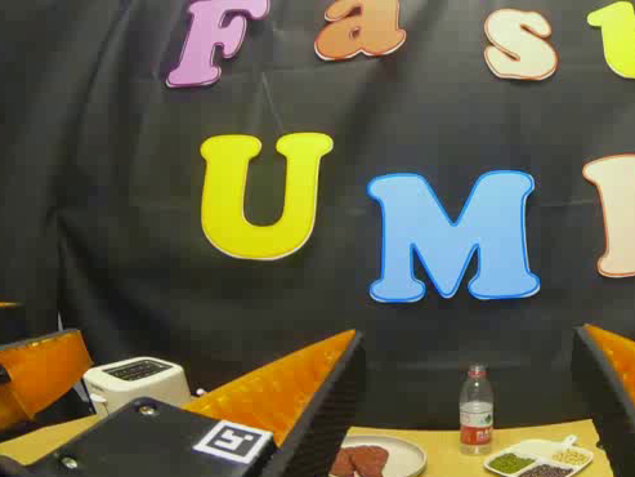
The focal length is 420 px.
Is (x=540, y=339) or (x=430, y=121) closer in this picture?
(x=540, y=339)

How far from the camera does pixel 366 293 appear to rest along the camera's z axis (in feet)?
2.784

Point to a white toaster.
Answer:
(137, 383)

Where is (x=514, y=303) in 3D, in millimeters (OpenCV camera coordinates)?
(381, 161, 754)

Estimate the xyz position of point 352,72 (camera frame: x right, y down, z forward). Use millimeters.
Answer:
(67, -450, 928)

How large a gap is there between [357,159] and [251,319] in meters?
0.470

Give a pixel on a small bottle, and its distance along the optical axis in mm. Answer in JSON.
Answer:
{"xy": [475, 410], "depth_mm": 649}

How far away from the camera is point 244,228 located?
934 mm

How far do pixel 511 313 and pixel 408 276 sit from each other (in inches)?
8.94

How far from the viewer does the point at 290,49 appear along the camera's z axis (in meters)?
0.988

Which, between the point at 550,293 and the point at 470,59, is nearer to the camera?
the point at 550,293

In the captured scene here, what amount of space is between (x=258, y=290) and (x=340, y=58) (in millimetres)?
658

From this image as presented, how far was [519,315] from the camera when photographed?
74.7cm

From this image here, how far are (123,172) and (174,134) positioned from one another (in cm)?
18.7

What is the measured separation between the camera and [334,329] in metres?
0.860

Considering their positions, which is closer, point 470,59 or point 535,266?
point 535,266

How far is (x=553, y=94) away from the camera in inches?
30.63

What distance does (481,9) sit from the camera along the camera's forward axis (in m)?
0.866

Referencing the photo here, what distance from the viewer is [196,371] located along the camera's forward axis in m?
0.955
